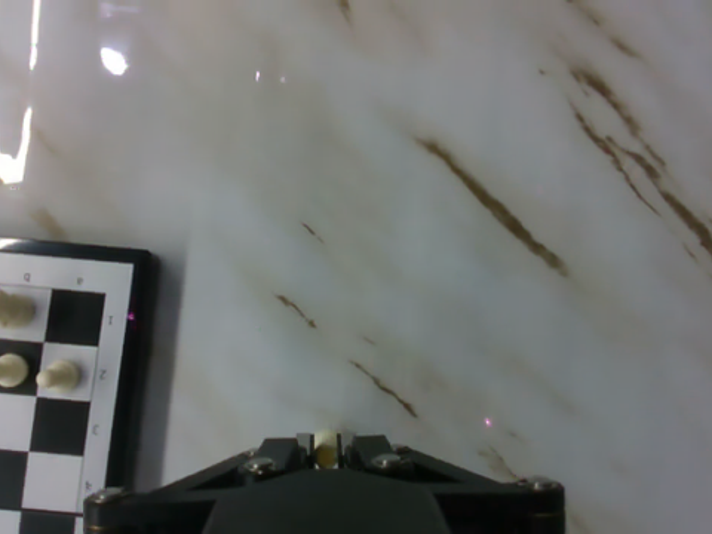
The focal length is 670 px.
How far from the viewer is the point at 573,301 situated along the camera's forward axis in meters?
0.304

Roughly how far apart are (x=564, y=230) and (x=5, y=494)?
264 mm

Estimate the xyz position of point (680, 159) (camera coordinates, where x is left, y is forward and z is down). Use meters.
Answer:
(-0.148, 0.311, -0.049)

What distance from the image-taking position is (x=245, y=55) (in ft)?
1.010

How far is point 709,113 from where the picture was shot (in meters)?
0.314

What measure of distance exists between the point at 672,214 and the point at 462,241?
9.6 centimetres

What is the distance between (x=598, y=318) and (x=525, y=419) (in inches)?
2.19

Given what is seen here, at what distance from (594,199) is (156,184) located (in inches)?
7.82

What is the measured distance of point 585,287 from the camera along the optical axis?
1.000 ft

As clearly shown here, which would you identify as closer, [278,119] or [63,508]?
[63,508]

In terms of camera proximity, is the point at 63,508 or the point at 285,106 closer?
the point at 63,508

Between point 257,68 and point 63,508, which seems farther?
point 257,68

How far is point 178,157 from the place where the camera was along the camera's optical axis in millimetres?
302

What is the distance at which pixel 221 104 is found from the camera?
0.305 meters

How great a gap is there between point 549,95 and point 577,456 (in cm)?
16.2

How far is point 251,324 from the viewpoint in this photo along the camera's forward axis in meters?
0.298

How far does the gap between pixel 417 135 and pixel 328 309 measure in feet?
0.293

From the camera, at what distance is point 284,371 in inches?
11.67

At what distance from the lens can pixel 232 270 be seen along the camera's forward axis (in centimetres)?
29.9

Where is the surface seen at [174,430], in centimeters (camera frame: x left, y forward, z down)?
(8.0, 29.2, 7.2)

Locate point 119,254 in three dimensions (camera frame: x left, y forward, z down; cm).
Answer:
(10.1, 28.5, -0.5)
